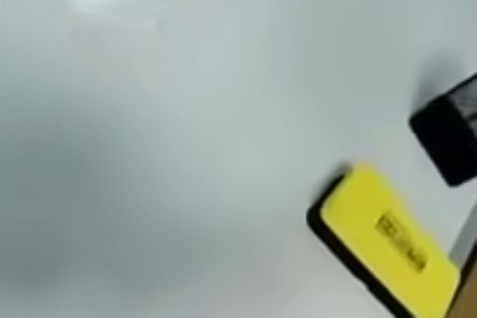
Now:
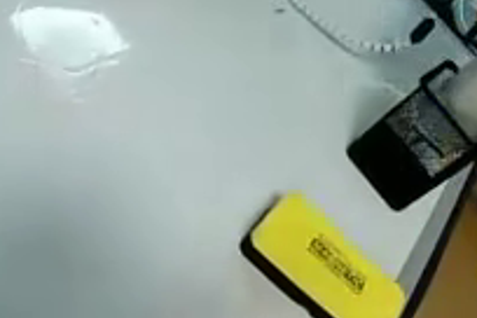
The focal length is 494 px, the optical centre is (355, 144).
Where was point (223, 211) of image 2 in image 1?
[286, 178]
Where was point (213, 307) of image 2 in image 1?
[275, 280]
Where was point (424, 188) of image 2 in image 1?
out of view
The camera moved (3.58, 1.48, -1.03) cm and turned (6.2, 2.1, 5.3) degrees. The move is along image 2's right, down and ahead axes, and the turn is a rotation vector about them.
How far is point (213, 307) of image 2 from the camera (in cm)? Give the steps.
In image 1: (275, 280)
Lens distortion: too large to triangulate
Estimated depth ≈ 26.5 cm
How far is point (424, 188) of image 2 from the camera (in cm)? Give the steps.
In image 1: out of view, so can't triangulate
Estimated depth ≈ 40.2 cm
